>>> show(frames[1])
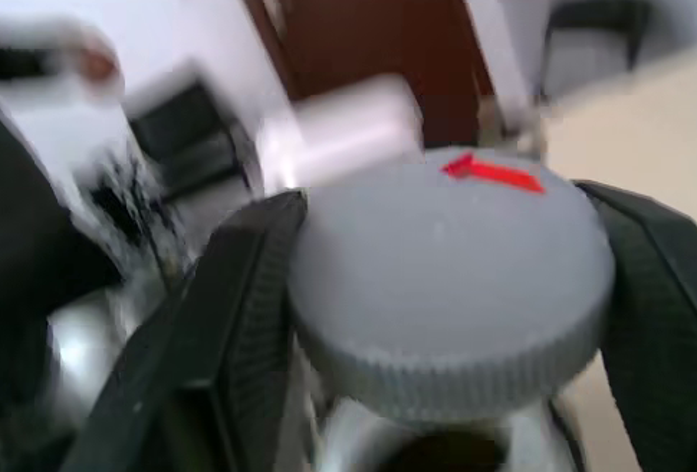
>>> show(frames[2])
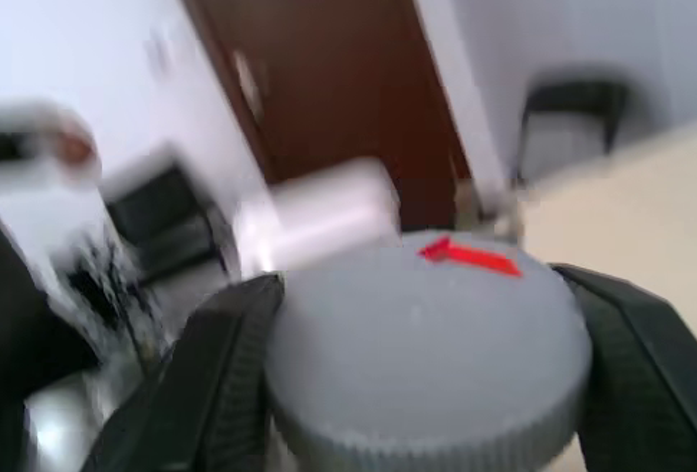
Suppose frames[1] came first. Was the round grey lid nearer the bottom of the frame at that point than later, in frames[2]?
no

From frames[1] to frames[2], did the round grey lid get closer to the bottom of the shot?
yes

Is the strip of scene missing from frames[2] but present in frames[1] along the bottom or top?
bottom

